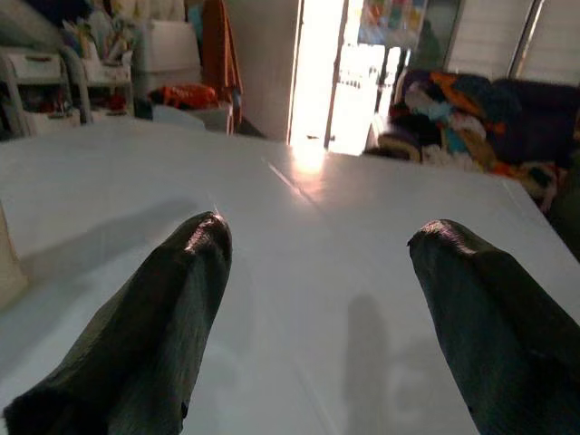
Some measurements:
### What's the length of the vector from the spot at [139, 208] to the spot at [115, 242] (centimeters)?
7.1cm

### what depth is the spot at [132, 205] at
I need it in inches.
16.1in

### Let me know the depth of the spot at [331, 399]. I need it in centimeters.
21.4cm

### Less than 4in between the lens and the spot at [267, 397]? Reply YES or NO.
NO

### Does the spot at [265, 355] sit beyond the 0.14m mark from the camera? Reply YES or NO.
YES

